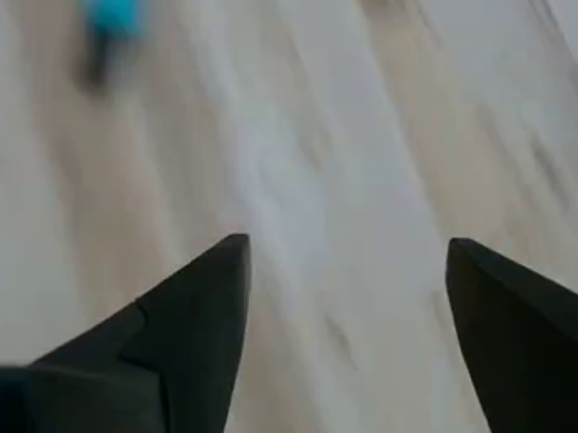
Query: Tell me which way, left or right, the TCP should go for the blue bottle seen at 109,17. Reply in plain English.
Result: That's left.
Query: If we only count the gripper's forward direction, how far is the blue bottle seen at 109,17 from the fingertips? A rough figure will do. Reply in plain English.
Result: Close to 162 mm.
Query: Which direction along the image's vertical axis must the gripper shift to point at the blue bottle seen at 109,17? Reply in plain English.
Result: Up in the wrist-cam view.
